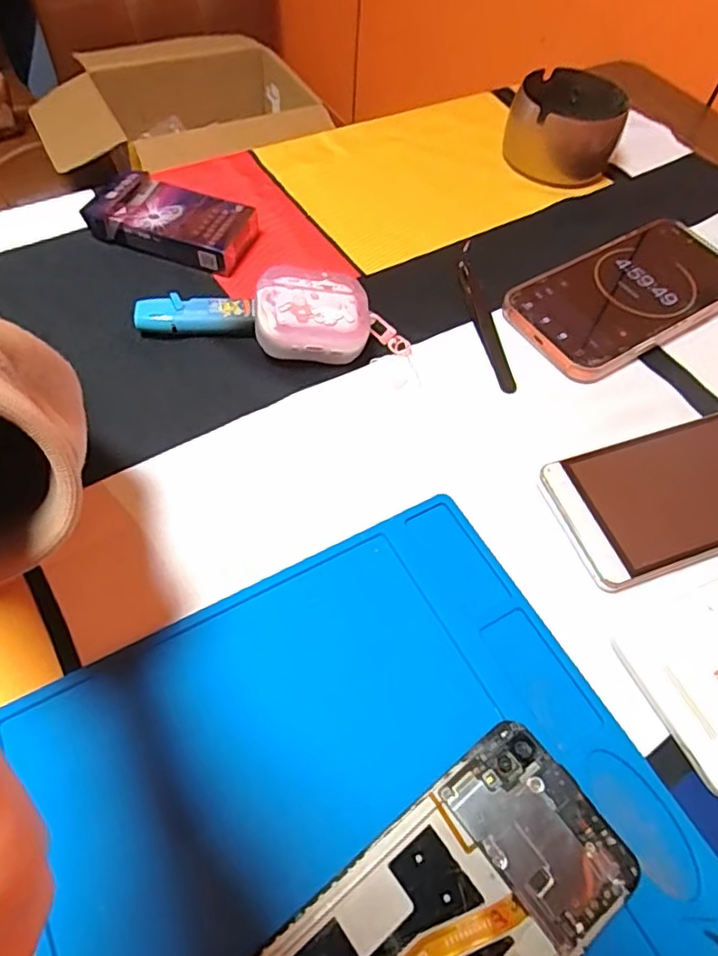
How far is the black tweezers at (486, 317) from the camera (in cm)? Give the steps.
Opposite edges: (462, 247), (508, 394)
Real size across the line of sight ≈ 9.8 cm
Size in pixels = sqrt((508 - 462)^2 + (394 - 247)^2) = 154 px
Focal length ≈ 600 px
Depth = focal length * real size / size in pixels = 600 * 9.8 / 154 = 38.2 cm
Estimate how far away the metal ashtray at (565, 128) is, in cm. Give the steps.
Opposite edges: (504, 128), (624, 128)
Real size across the line of sight ≈ 9.4 cm
Size in pixels = 624 - 504 = 120 px
Depth = focal length * real size / size in pixels = 600 * 9.4 / 120 = 47.0 cm
